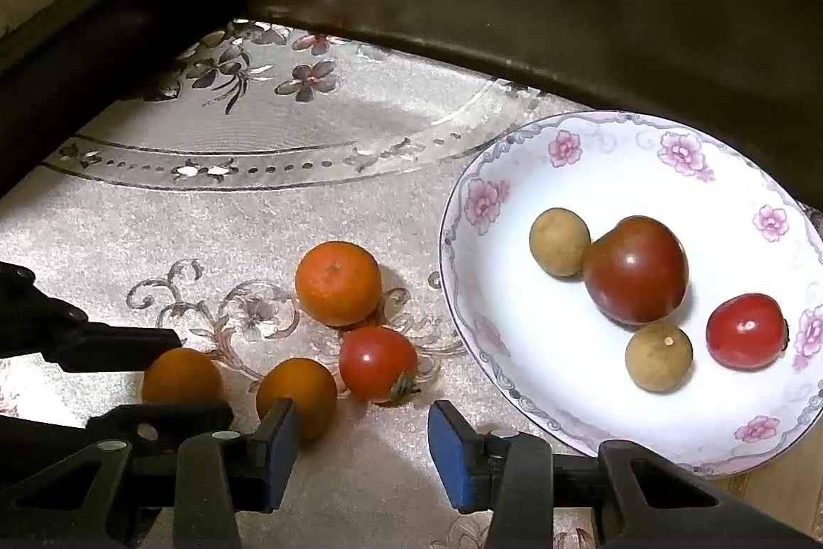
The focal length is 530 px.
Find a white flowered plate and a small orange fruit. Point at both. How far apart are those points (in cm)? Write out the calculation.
White flowered plate: at (538, 336), depth ~ 19.9 cm
Small orange fruit: at (337, 282), depth ~ 20.5 cm
Gap across the image ~ 8.2 cm
Depth gap = 20.5 - 19.9 = 0.6 cm
Total distance = sqrt(gap across the image**2 + depth gap**2) = sqrt(8.2**2 + 0.6**2) = 8.2 cm
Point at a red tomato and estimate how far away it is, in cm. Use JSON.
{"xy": [746, 330], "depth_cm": 16.2}
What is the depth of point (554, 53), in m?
0.269
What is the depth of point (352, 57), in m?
0.331
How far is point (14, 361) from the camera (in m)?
0.222
